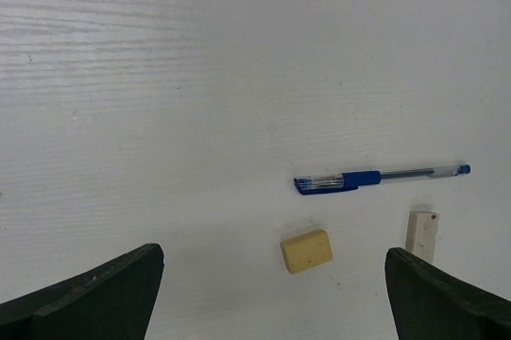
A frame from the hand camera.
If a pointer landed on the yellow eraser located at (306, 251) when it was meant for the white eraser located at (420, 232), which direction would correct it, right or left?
right
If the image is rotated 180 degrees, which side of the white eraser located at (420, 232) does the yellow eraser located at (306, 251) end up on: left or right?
right
